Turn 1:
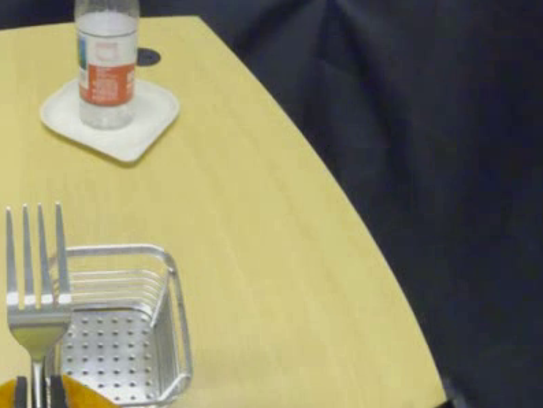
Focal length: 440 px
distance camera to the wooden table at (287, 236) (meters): 0.404
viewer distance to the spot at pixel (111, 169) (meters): 0.407
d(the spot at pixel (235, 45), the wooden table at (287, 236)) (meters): 0.668
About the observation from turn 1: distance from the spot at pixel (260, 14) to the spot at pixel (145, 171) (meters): 0.639
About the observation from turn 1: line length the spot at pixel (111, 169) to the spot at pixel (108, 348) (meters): 0.214
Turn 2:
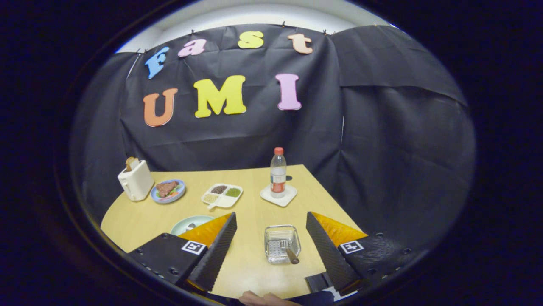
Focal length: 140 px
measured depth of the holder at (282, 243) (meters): 0.295
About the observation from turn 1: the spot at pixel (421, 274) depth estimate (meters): 0.894
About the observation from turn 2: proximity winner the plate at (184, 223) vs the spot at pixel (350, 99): plate at (184, 223)
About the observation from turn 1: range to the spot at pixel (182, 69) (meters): 0.568
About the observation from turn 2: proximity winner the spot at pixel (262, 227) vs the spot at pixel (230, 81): spot at pixel (262, 227)
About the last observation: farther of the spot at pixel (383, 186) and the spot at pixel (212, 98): spot at pixel (212, 98)
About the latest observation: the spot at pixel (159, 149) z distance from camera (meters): 0.720
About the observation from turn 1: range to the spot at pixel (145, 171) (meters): 0.415
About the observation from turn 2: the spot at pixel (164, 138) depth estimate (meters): 0.714
